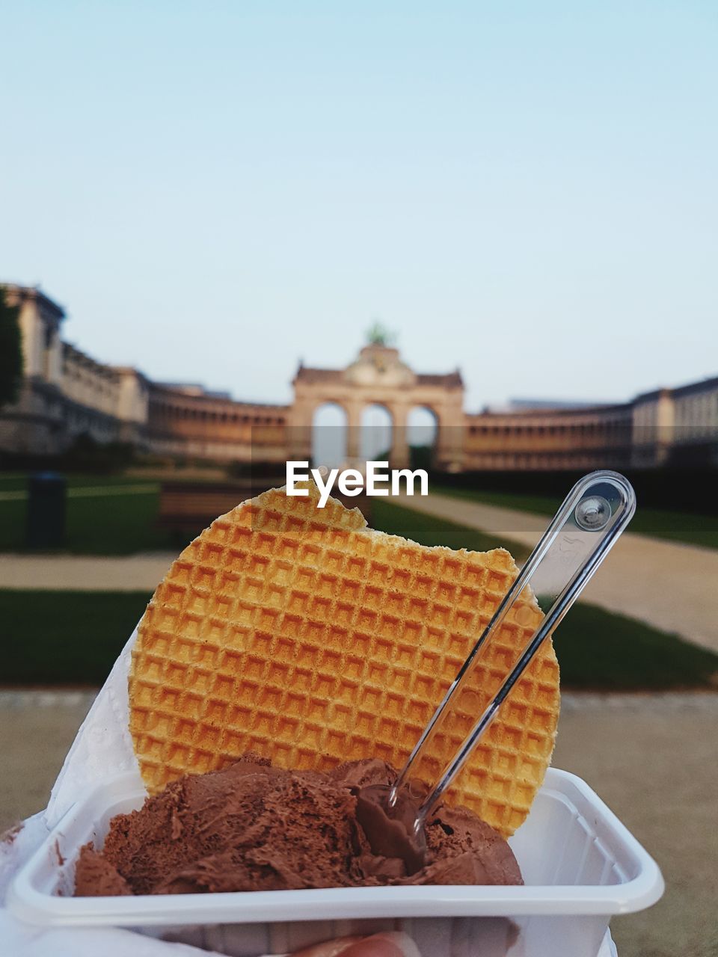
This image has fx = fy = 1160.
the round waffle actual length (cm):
10.3
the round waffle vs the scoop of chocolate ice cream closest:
scoop of chocolate ice cream
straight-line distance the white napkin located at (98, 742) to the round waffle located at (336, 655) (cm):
6.2
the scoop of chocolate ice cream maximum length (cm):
8.4
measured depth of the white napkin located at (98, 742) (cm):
28.3
